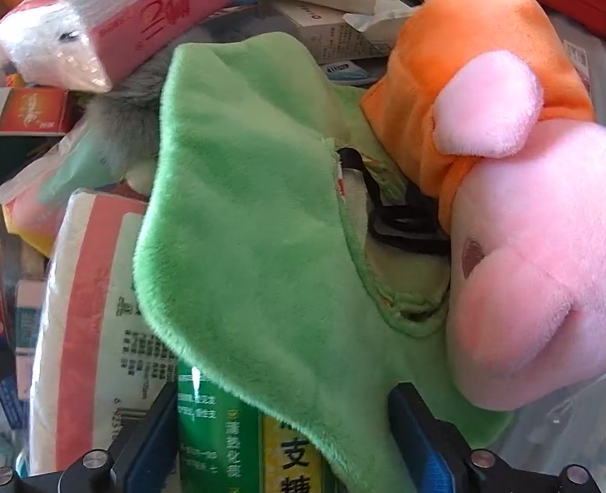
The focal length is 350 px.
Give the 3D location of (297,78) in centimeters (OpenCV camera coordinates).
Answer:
(-0.2, -7.2, 13.9)

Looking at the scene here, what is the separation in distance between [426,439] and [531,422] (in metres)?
0.123

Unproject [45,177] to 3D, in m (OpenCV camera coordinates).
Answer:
(-0.133, -0.041, 0.146)

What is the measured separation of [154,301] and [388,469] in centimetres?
8.4

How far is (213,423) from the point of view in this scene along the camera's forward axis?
0.082 meters

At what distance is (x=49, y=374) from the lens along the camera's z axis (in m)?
0.100

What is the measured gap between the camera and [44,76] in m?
0.137

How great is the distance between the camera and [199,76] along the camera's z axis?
0.327 ft

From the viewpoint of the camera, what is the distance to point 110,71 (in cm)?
12.2

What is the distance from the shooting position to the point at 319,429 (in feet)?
0.264

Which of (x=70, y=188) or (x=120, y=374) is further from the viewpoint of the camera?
(x=70, y=188)

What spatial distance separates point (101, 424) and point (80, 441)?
0.012 metres

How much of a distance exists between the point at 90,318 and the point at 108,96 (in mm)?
109

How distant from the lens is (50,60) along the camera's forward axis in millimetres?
125

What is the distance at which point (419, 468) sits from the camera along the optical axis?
78 mm

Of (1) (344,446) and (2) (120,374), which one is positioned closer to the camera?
(1) (344,446)

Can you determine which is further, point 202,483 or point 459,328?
point 459,328

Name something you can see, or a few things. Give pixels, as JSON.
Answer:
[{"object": "pink plush pig", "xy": [552, 270]}]
